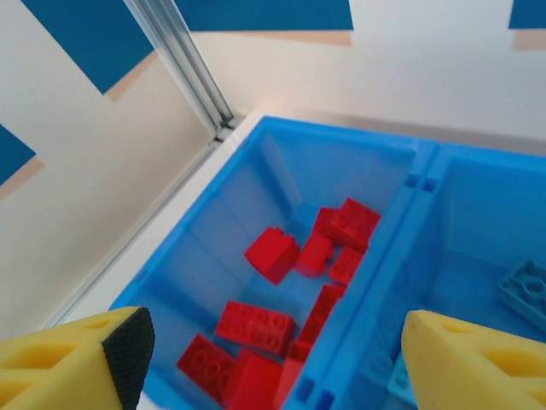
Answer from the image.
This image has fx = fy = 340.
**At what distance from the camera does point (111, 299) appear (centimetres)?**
approximately 38.8 centimetres

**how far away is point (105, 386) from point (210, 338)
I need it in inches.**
approximately 9.8 inches

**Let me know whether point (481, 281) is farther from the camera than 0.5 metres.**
no

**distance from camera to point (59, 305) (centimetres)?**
approximately 47.0 centimetres

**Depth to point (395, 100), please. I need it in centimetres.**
approximately 34.6 centimetres

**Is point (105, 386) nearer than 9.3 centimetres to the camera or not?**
yes

